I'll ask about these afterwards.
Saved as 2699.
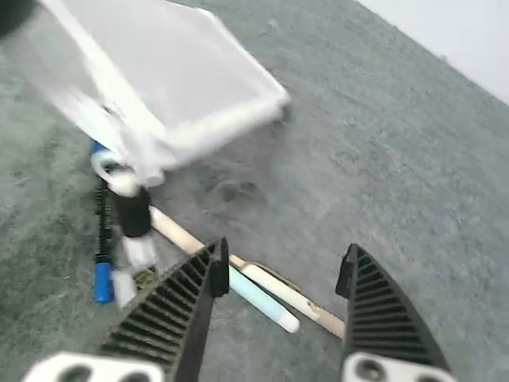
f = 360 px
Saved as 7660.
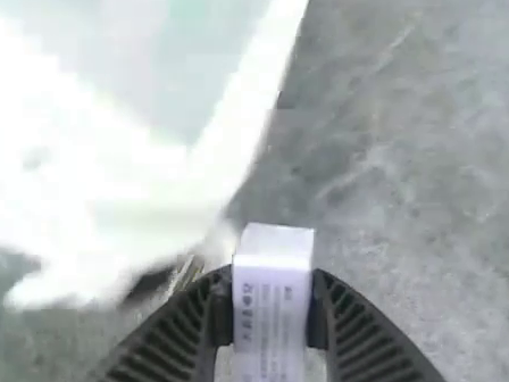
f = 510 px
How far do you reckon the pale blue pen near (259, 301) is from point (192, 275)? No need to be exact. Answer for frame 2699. About 16 cm
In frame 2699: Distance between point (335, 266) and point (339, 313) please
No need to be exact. About 4 cm
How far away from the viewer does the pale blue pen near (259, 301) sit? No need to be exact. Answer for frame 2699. About 26 cm
